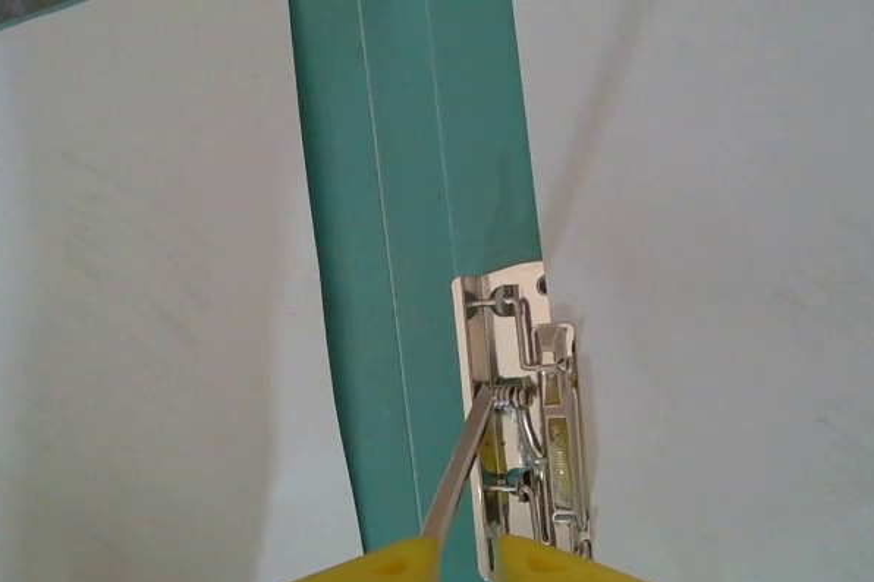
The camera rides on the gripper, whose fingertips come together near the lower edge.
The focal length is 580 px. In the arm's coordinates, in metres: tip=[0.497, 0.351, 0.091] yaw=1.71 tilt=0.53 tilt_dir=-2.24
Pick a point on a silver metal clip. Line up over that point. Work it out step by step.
Silver metal clip: pixel (527, 418)
Where the gripper would land: (555, 465)
Offset right in the image ≈ -0.007 m
Offset up in the image ≈ 0.012 m
Image right, in the arm's axes = (cos(yaw), sin(yaw)) = (cos(1.71), sin(1.71)) = (-0.139, 0.990)
Image up, in the arm's axes = (-sin(yaw), cos(yaw)) = (-0.990, -0.139)
Move = offset right * image right + offset up * image up = -0.007 * (-0.139, 0.990) + 0.012 * (-0.990, -0.139) = (-0.011, -0.009) m
Goal = tip + move = (0.497, 0.351) + (-0.011, -0.009) = (0.486, 0.342) m
Length of the move = sqrt((-0.011)^2 + (-0.009)^2) = 0.014 m
Lined up already (within 0.02 m)? 0.014 < 0.02, so yes
